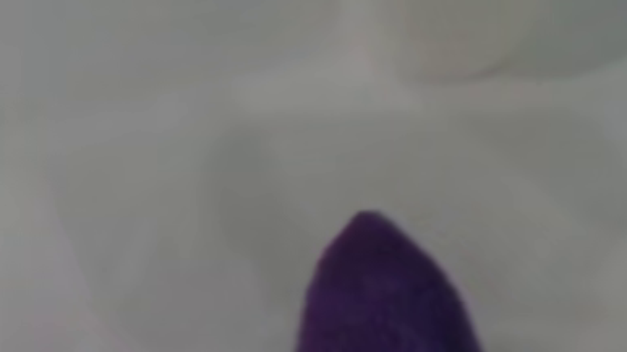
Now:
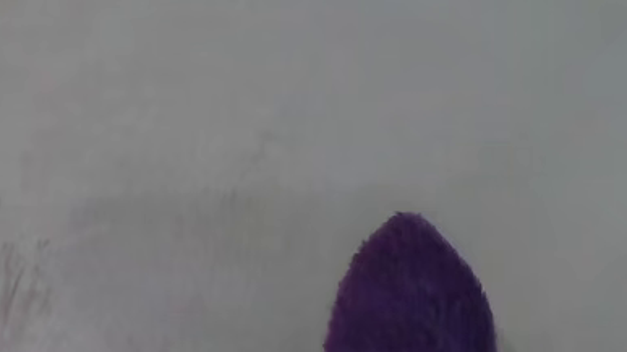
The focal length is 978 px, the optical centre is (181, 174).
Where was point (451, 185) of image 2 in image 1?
out of view
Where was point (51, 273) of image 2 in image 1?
out of view
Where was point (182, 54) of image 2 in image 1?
out of view
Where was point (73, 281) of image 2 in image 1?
out of view
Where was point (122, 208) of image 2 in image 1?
out of view
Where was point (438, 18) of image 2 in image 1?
out of view
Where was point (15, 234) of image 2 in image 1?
out of view
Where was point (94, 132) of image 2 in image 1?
out of view
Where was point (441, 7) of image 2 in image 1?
out of view
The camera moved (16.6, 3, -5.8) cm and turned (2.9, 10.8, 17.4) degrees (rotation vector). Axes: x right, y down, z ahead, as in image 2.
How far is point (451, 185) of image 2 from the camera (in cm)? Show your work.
Match in image 1: out of view, so can't triangulate
Depth ≈ 26.6 cm
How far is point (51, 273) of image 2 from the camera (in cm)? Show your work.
Match in image 1: out of view, so can't triangulate
Depth ≈ 25.9 cm
